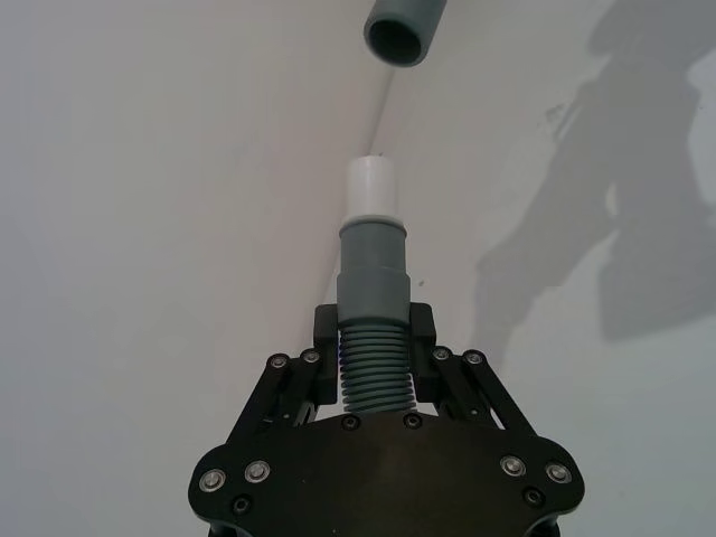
Point <238, 502>: less than 0.04m from camera? Answer yes or no. -> No.
Point <200, 299>: less than 1m from camera? Answer yes or no. -> Yes.
Point <103, 123>: less than 0.9m from camera? Answer yes or no. -> Yes.
Point <165, 36>: less than 0.3m from camera? Answer yes or no. -> No.
Point <157, 301>: less than 1m from camera? Answer yes or no. -> Yes.
Point <448, 461>: less than 0.04m from camera? Answer yes or no. -> No.
For the log: distance between point <238, 502> and point <103, 123> in meters? No need to be exact. -> Approximately 0.46m.
